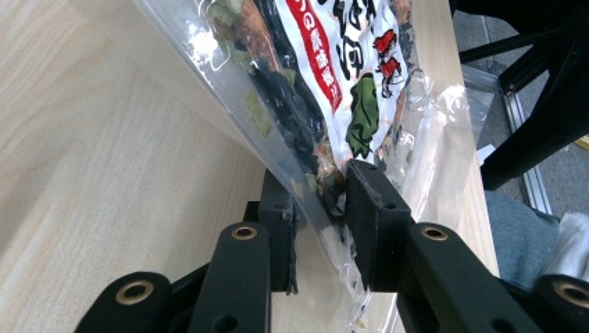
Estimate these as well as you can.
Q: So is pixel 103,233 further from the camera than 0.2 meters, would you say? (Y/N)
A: N
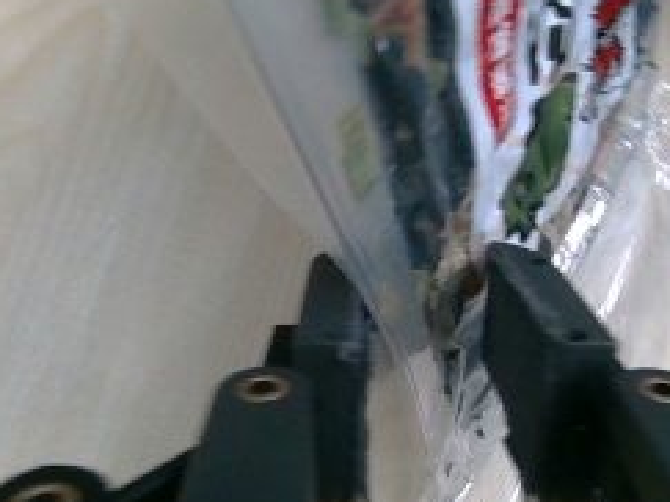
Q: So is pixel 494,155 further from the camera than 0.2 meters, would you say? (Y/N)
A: N
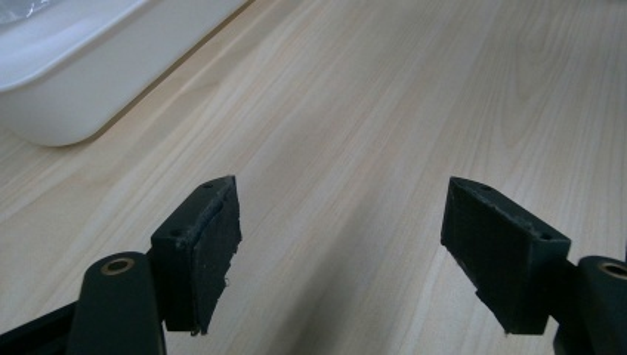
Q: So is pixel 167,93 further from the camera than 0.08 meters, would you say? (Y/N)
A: Y
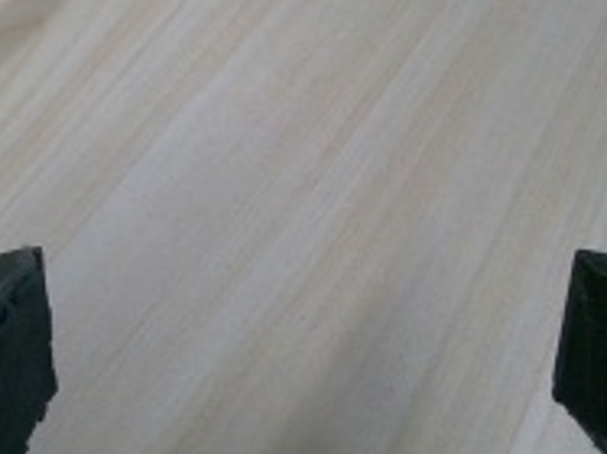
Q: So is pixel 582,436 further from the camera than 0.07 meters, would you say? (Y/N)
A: Y
